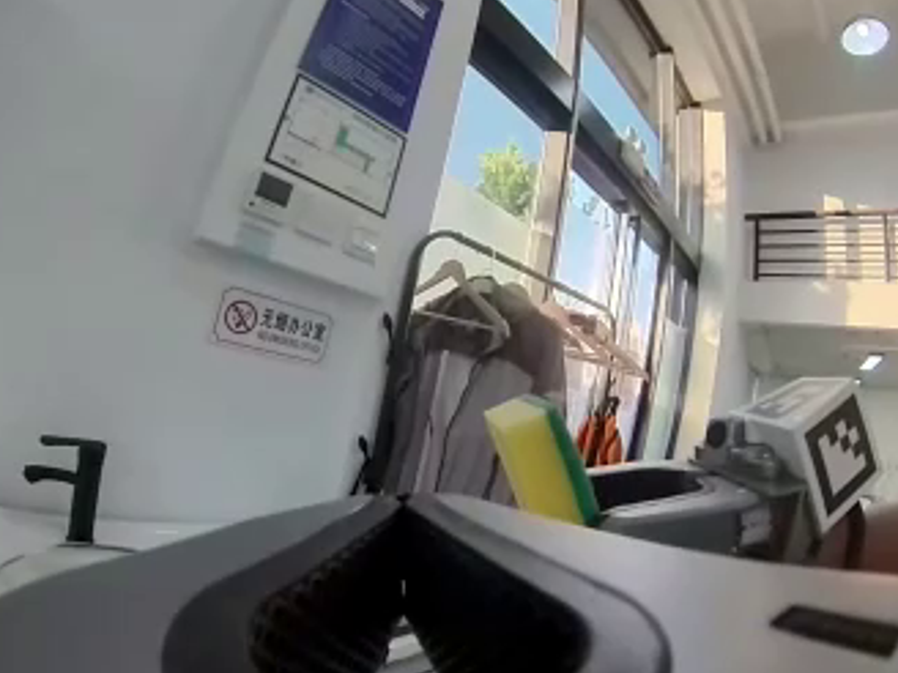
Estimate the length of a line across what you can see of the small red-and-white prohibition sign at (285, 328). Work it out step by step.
Real size ≈ 24.5 cm
Endpoints: (218, 313), (330, 338)
Size in the image = √((330 − 218)² + (338 − 313)²) = 115 px
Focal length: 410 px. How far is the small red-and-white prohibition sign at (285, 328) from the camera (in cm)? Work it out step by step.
Depth = focal length × real size / size in the image = 410 × 24.5 / 115 = 87.3 cm
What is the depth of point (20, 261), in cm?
54.7
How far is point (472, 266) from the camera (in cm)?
115.1
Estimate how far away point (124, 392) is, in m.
0.66
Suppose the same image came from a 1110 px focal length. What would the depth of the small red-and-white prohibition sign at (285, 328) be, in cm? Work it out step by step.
Depth = focal length × real size / size in the image = 1110 × 24.5 / 115 = 236.5 cm
